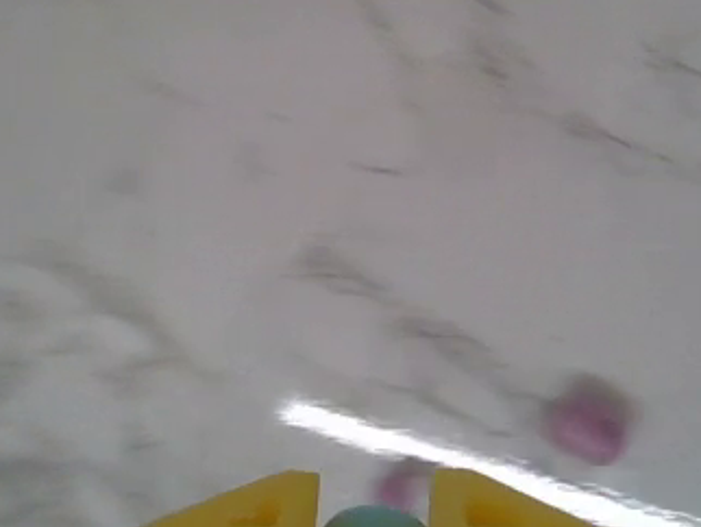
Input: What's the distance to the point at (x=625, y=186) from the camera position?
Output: ~9 in.
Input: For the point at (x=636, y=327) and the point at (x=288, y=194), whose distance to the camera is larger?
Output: The point at (x=288, y=194).
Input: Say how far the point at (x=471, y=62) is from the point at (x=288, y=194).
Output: ~3 in.
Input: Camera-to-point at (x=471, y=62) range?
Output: ~10 in.
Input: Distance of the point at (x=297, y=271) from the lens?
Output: ~12 in.
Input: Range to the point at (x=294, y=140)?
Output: ~11 in.
